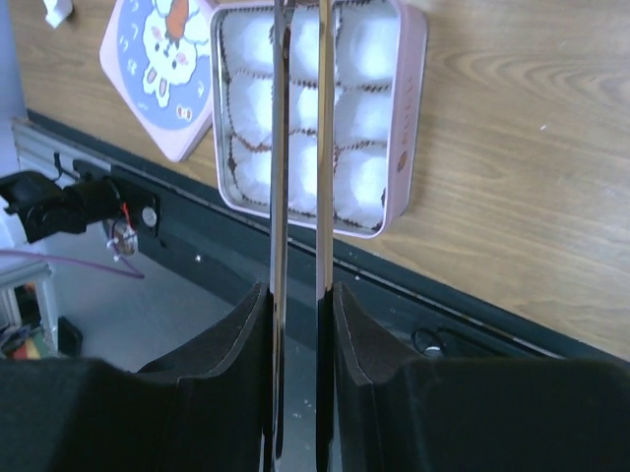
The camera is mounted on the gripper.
Q1. Estimate how far from the lens pixel <263, 308> is. Answer in cm. Answer in a sentence.
A1. I'd say 11.3 cm.

Q2. Tell me the distance from the camera to pixel <606, 396>. Answer in cm. Tell me briefly.
A2. Looks like 3.1 cm.

Q3. Which is farther away in this picture, pixel <557, 140> or pixel <171, 318>? Answer in a sentence.
A3. Pixel <171, 318> lies farther out.

Q4. If you measured straight from pixel <171, 318> to pixel <208, 130> with a ruler, what would you get (cm)? Tell me briefly.
A4. About 32.5 cm apart.

Q5. From the camera, how far is pixel <208, 130> (cm)? Tell me briefly.
A5. 45.6 cm, roughly.

Q6. Quick one: depth of pixel <465, 198> (cm)? Tell me briefly.
A6. About 33.1 cm.

Q7. From the camera, how far is pixel <553, 120> (cm)? Tell me briefly.
A7. 28.0 cm from the camera.

